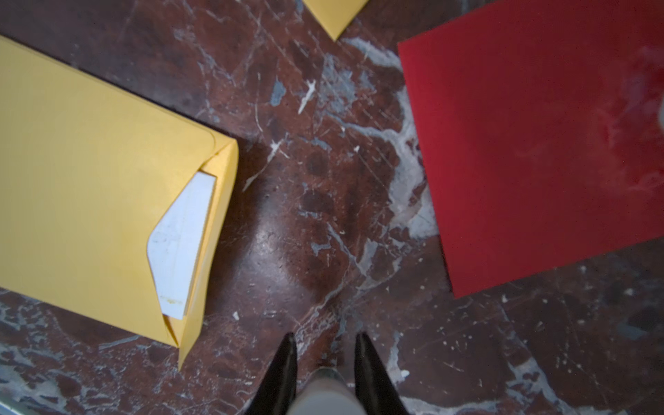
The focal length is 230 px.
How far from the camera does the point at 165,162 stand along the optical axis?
0.317ft

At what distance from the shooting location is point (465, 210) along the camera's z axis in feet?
0.339

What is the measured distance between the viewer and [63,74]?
0.290 ft

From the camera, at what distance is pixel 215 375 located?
135 millimetres

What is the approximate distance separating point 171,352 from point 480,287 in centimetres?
16.7

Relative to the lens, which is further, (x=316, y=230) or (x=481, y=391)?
(x=481, y=391)

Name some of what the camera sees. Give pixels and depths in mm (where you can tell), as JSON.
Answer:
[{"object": "white-card yellow envelope", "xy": [90, 180], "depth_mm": 100}, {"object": "glue stick", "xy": [325, 392]}, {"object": "red envelope", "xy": [538, 144], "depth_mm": 93}]

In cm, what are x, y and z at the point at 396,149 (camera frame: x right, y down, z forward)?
(3.0, -2.3, 9.8)

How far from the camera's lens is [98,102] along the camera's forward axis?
9.1 centimetres

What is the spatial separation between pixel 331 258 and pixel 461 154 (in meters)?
0.070

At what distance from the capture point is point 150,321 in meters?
0.120

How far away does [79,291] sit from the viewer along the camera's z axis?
0.116m

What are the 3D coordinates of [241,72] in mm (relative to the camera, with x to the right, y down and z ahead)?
(-32, -49, 90)

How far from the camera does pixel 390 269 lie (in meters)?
0.114

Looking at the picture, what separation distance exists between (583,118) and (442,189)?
2.20 inches

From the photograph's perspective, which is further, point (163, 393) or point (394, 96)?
point (163, 393)

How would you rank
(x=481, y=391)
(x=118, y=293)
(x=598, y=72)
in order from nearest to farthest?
(x=598, y=72) → (x=118, y=293) → (x=481, y=391)

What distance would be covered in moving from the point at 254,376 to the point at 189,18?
0.534ft
